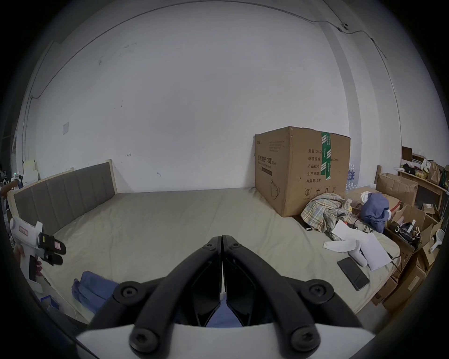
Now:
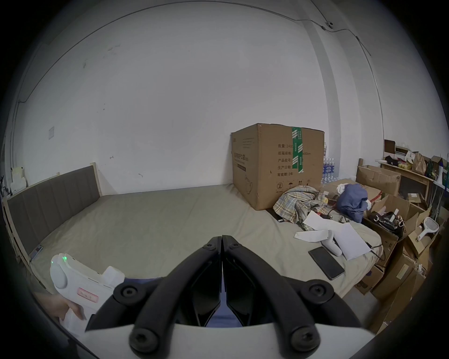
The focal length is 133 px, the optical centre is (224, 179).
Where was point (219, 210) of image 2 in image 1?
[244, 215]
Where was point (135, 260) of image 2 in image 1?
[155, 268]
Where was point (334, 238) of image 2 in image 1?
[360, 249]
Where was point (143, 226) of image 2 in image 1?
[162, 230]
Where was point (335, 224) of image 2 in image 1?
[361, 234]
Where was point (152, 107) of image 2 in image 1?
[173, 105]
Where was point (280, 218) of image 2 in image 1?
[308, 226]
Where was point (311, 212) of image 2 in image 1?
[339, 221]
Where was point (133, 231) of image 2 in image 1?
[152, 234]
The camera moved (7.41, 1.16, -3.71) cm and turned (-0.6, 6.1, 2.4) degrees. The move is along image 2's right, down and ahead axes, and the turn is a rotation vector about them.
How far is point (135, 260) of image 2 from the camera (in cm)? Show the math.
Same point in image 1: (155, 268)
Lens distortion: too large to triangulate
Depth by eye ~ 37.0 cm
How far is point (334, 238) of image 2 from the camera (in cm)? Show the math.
Same point in image 1: (360, 249)
Lens distortion: too large to triangulate
Depth by eye ~ 39.0 cm
